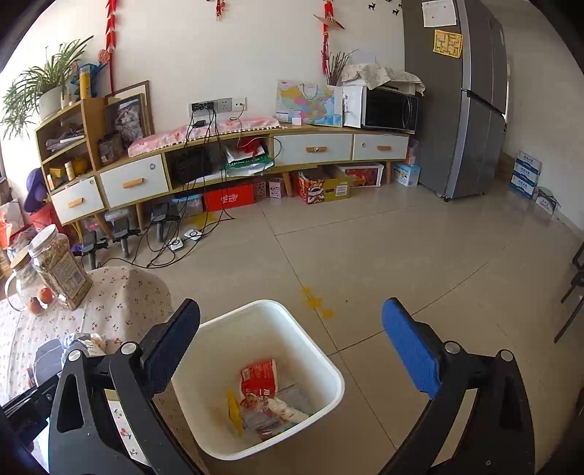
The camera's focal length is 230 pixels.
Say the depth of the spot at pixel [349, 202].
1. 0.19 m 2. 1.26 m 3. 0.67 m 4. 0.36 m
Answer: 2
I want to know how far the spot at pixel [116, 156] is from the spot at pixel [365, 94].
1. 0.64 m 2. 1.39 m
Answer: 2
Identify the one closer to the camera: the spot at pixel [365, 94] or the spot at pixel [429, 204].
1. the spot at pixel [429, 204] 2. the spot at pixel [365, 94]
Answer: 2
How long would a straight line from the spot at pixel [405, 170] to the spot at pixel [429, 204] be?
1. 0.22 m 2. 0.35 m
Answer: 2
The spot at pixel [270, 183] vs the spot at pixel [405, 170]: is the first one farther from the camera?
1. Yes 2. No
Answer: 2
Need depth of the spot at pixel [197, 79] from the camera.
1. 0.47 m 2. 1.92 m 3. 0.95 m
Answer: 3
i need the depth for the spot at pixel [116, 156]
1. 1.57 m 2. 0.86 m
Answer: 2
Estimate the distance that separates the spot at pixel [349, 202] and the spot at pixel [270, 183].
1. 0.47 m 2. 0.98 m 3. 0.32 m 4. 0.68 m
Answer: 1
